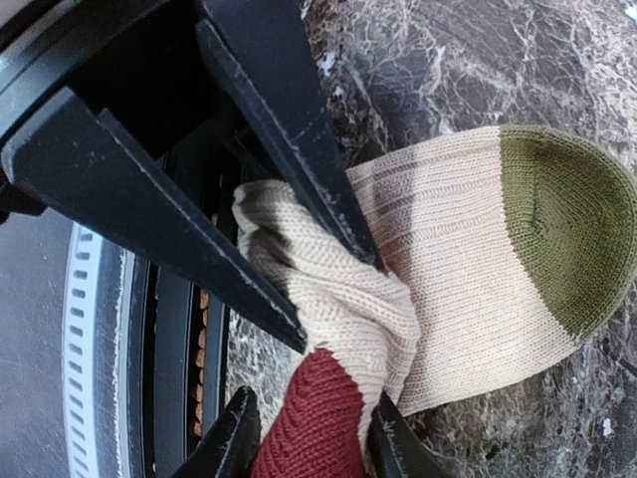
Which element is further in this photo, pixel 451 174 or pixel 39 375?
pixel 39 375

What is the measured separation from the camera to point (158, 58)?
6.2 cm

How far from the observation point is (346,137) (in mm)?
119

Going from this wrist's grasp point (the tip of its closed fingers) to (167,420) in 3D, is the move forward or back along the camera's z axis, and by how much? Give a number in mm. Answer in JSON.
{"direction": "forward", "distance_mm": 35}

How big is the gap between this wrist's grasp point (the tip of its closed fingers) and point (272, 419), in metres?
0.026

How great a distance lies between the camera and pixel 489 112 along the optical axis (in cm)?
10.0

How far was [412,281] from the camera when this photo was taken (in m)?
0.093

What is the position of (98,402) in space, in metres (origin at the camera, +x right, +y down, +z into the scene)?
(-0.114, 0.088, 0.146)

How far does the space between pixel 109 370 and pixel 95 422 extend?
0.129 feet

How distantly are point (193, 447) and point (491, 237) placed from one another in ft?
0.474

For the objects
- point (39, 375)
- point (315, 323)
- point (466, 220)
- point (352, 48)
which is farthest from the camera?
point (39, 375)

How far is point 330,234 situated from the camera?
7.7 centimetres

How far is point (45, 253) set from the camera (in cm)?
19.1

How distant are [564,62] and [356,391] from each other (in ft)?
0.429

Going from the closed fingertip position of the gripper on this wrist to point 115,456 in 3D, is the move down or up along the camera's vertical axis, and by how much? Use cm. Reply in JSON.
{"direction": "down", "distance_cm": 6.3}

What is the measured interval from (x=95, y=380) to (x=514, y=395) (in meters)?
0.191

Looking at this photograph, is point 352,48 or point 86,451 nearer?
point 352,48

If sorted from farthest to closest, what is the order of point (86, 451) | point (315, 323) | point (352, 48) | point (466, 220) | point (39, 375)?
point (39, 375)
point (86, 451)
point (352, 48)
point (466, 220)
point (315, 323)

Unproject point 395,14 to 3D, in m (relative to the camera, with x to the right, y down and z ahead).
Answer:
(0.037, -0.095, 0.120)

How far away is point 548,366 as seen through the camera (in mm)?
79

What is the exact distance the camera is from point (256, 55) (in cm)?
5.6

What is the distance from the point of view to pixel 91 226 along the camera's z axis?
0.052 meters

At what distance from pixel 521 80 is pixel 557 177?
0.042 meters

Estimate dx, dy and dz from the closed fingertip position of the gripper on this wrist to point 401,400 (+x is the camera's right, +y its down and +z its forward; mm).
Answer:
(26, -5, -4)

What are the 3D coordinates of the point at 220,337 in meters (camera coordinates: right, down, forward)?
(-0.034, 0.038, 0.126)

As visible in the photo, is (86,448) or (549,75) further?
(86,448)

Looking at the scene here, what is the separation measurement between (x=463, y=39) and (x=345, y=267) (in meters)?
0.102
